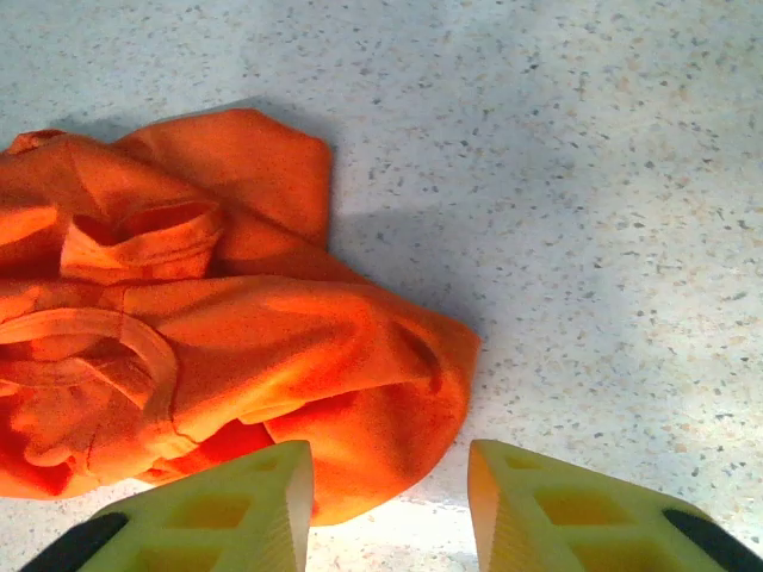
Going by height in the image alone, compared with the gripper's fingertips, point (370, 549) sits lower.
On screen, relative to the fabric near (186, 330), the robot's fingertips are lower.
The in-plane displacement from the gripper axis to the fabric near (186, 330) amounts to 8.8 centimeters to the left and 3.4 centimeters down.
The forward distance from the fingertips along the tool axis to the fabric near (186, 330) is 10.7 centimeters.
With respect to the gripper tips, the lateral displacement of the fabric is 8.8 centimeters to the left.
